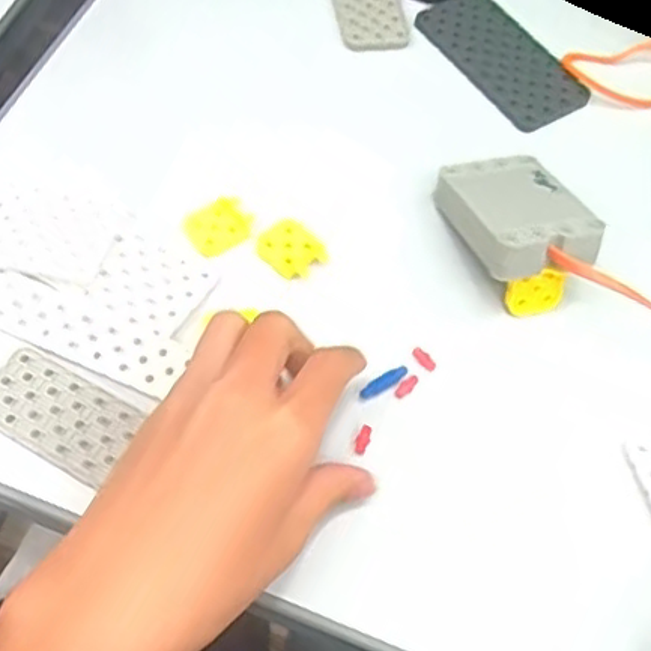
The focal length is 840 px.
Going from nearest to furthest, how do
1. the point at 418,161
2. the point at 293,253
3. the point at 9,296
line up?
the point at 9,296 → the point at 293,253 → the point at 418,161

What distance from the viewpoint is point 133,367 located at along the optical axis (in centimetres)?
35.0

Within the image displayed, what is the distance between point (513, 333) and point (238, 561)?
18.7cm

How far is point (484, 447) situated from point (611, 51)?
25.4 cm

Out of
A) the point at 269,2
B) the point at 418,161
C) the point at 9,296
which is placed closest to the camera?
the point at 9,296

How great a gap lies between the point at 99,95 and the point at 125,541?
0.266 meters

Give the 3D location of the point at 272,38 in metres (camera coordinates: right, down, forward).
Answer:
(-0.029, -0.158, 0.469)

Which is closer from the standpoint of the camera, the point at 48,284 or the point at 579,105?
the point at 48,284

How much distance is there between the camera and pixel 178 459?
264 millimetres

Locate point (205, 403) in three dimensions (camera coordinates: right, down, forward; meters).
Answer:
(-0.040, 0.026, 0.273)

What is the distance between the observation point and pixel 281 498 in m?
0.271

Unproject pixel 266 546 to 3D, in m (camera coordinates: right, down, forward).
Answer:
(-0.019, 0.072, 0.267)

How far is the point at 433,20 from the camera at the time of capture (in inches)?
19.12

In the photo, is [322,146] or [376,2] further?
[376,2]

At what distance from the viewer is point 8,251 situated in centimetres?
36.8

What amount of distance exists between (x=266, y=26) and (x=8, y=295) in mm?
219

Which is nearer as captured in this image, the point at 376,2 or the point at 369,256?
the point at 369,256

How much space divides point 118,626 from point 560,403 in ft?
0.718

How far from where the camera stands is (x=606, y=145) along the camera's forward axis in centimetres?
45.7

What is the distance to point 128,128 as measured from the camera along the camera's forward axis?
420 millimetres

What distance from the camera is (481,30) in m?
0.486

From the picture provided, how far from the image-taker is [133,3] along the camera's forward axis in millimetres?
472

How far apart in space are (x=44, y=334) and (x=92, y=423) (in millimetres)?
48
